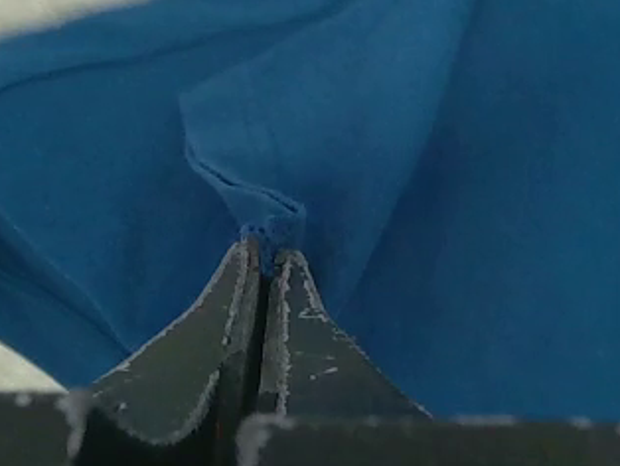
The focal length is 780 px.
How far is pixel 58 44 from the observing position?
0.959 ft

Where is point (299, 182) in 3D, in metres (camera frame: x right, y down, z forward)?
(-0.004, -0.016, 0.250)

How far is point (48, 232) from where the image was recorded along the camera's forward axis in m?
0.284

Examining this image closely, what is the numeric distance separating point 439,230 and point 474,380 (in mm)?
62

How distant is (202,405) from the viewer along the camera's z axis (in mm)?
77

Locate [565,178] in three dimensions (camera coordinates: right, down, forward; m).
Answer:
(0.107, -0.023, 0.323)

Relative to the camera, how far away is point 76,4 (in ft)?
0.973

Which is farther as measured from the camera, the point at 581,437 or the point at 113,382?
the point at 113,382

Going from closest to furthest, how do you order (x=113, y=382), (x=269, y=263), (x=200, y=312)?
(x=113, y=382) < (x=200, y=312) < (x=269, y=263)

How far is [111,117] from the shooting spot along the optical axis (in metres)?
0.293

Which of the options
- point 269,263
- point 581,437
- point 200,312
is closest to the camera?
point 581,437

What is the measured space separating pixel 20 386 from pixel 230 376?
237 millimetres

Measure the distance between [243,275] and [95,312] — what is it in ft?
0.574

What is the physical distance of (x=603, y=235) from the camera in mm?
324

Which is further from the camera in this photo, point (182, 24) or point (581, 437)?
point (182, 24)

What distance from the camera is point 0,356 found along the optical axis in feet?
0.972

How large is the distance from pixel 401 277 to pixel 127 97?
0.426 feet

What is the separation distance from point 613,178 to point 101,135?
0.688 ft

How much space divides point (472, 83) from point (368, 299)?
99 millimetres

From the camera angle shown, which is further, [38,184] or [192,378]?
[38,184]

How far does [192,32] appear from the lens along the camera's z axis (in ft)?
0.979

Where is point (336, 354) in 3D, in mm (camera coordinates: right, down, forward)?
(3, 14, 94)

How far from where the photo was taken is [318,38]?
0.283m
